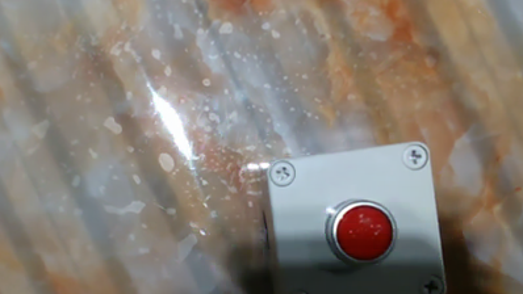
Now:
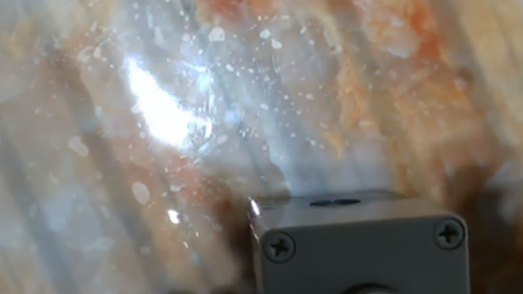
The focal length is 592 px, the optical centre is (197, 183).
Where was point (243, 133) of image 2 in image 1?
[250, 108]
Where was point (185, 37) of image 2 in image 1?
[200, 31]
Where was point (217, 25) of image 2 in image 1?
[226, 20]
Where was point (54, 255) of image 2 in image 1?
[95, 218]
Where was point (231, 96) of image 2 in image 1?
[239, 78]
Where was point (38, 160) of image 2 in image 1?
[80, 138]
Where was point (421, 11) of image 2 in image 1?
[394, 2]
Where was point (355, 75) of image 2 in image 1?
[342, 57]
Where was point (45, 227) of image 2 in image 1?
[86, 194]
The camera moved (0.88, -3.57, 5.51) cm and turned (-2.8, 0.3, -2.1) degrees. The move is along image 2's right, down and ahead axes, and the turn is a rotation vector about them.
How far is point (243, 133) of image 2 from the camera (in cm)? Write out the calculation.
In image 1: (250, 108)
Lens distortion: small
Corrected for the turn = (250, 108) rotated by (2.8, -0.3, 2.1) degrees = (251, 80)
Disparity in y = 80 - 133 = -53 px
Pixels from centre = 80 - 183 = -103 px
Depth = (focal length * move down - pixels from centre * move ahead) / disparity = (592 * (-3.57) - (-103) * 5.51) / (-53) = (-2113.44 - (-567.53)) / (-53) = -1545.91 / (-53) = 29.2 cm
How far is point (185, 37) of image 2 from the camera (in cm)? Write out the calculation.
In image 1: (200, 31)
Lens distortion: small
Corrected for the turn = (200, 31) rotated by (2.8, -0.3, 2.1) degrees = (203, 0)
Disparity in y = 0 - 37 = -37 px
Pixels from centre = 0 - 183 = -183 px
Depth = (focal length * move down - pixels from centre * move ahead) / disparity = (592 * (-3.57) - (-183) * 5.51) / (-37) = (-2113.44 - (-1008.33)) / (-37) = -1105.11 / (-37) = 29.9 cm
